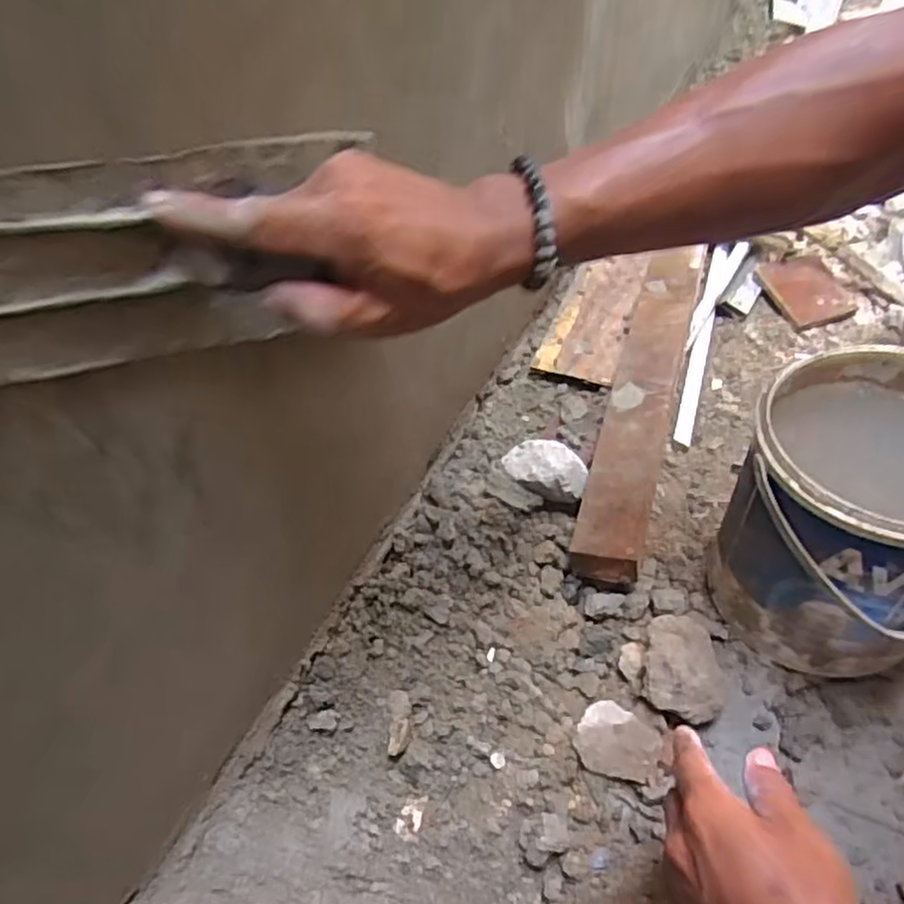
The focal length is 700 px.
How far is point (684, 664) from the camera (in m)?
0.535
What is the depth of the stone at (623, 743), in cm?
54.1
